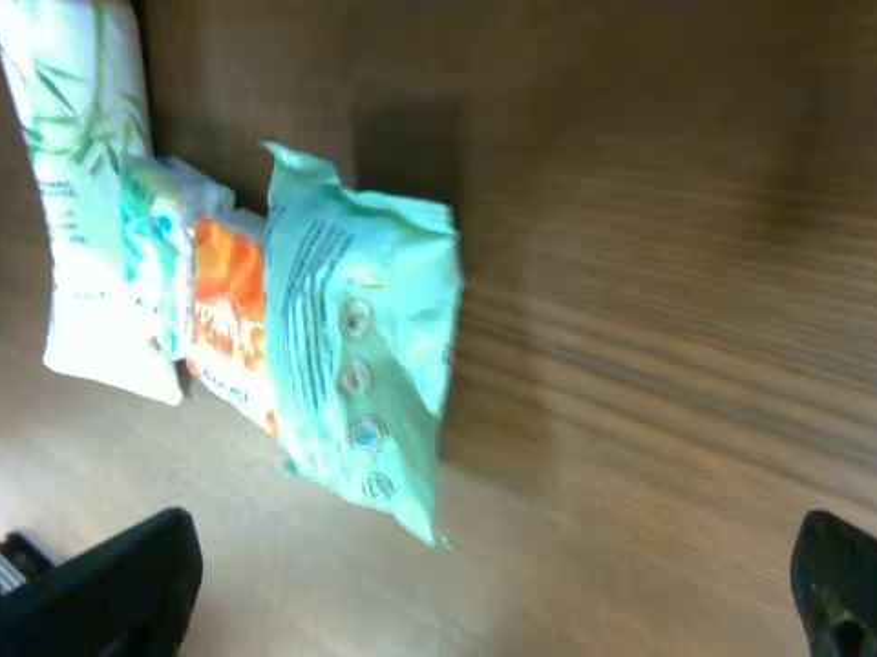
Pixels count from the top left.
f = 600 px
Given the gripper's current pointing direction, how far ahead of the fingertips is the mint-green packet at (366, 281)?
81 millimetres.

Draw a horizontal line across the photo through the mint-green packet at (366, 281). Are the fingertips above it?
No.

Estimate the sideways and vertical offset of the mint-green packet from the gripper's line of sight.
34 millimetres left; 15 millimetres up.

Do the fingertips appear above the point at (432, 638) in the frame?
Yes.

